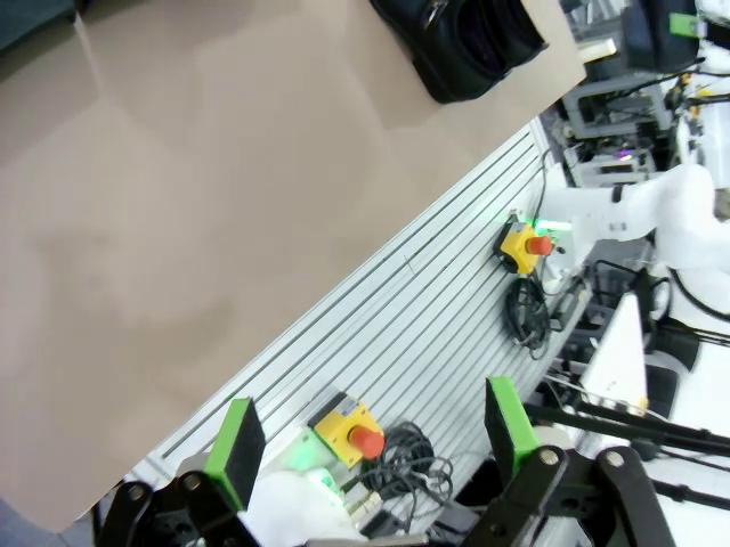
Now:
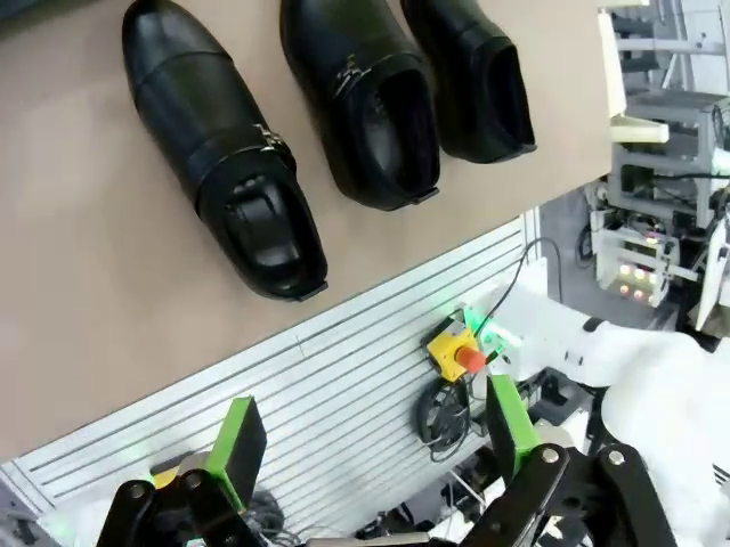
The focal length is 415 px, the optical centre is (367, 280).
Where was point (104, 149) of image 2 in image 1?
[234, 82]
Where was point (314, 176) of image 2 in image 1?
[400, 114]
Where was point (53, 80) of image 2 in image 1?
[180, 22]
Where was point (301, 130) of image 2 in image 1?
[386, 78]
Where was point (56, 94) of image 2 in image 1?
[185, 33]
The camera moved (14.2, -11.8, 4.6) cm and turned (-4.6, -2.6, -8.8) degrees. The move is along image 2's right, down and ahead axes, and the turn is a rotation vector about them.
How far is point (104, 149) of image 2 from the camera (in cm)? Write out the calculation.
Match in image 1: (234, 82)
Lens distortion: too large to triangulate
Estimated depth ≈ 28.6 cm
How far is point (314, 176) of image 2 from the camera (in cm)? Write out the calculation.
Match in image 1: (400, 114)
Lens distortion: too large to triangulate
Estimated depth ≈ 39.2 cm
